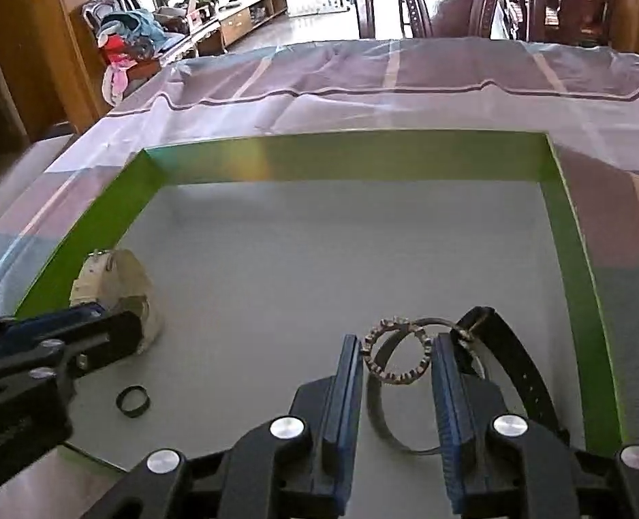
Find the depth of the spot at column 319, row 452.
roughly 78 mm
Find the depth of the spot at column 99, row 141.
roughly 532 mm
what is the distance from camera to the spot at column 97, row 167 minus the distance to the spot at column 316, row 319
roughly 233 mm
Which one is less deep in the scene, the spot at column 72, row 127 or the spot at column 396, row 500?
the spot at column 396, row 500
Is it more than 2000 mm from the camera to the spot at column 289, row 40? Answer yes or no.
yes
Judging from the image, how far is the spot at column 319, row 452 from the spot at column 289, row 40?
roughly 3968 mm
